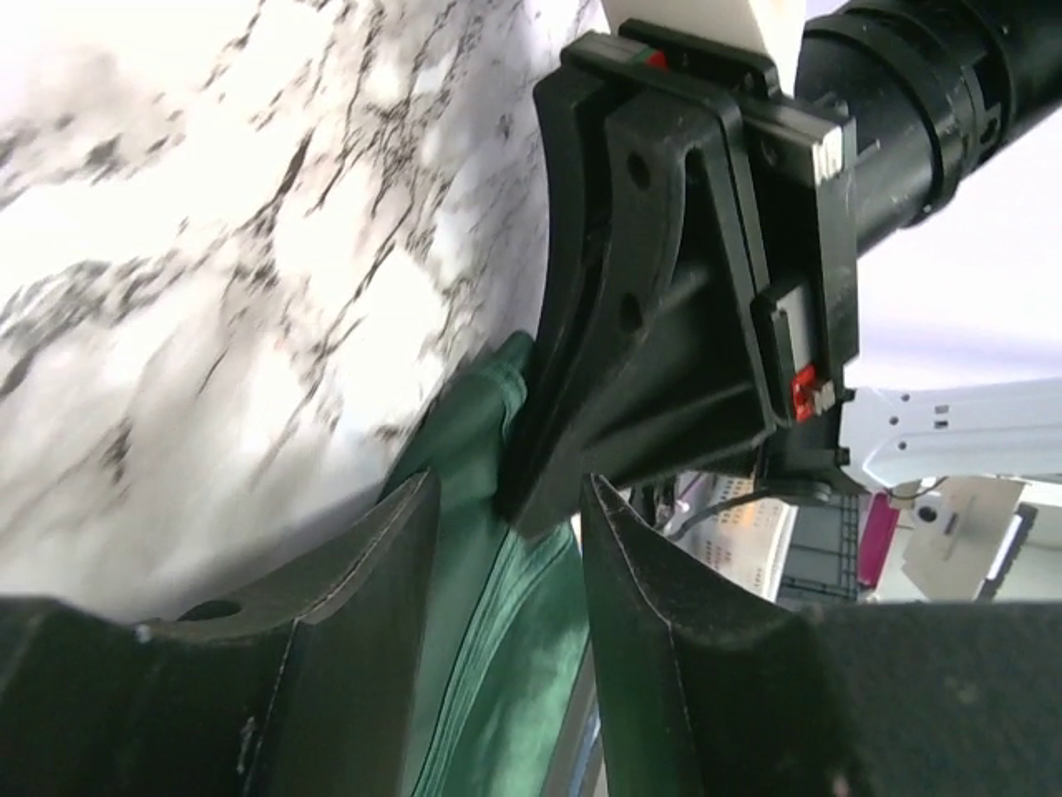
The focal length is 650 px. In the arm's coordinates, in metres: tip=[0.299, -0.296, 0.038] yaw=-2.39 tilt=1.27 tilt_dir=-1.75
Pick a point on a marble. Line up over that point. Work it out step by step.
Marble: at (274, 216)
Going straight down, the gripper lands at: (418, 475)
Offset right in the picture ≈ -0.042 m
Offset up in the picture ≈ 0.059 m
Picture right, in the arm's axes = (cos(yaw), sin(yaw)) = (cos(-2.39), sin(-2.39)) = (-0.731, -0.683)
Picture up, in the arm's axes = (-sin(yaw), cos(yaw)) = (0.683, -0.731)
Move = offset right × picture right + offset up × picture up = -0.042 × (-0.731, -0.683) + 0.059 × (0.683, -0.731) = (0.071, -0.014) m
Goal = tip + move = (0.299, -0.296) + (0.071, -0.014) = (0.370, -0.310) m
Length of the move = √(0.071² + (-0.014)²) = 0.072 m
Lined up before moving (within 0.02 m)? 0.072 ≥ 0.02, so no
